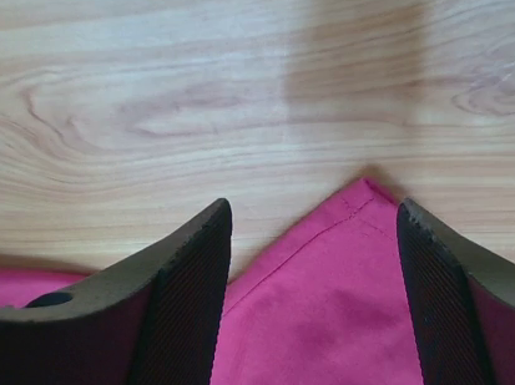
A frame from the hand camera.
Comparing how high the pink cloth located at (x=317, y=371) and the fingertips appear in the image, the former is lower.
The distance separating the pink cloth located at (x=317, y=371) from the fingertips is 132 millimeters.
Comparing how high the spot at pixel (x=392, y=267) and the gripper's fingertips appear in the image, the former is lower.
